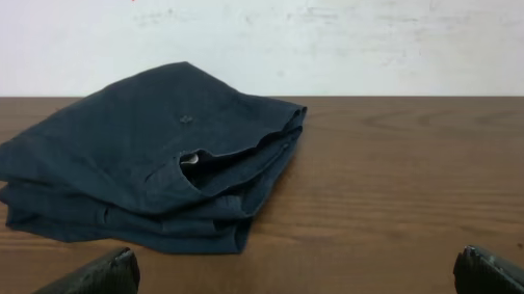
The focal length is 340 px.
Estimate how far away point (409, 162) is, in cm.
44.6
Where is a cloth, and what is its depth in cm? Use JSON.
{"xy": [147, 168], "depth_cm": 29.1}
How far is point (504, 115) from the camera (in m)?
0.58
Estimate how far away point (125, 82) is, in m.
0.40
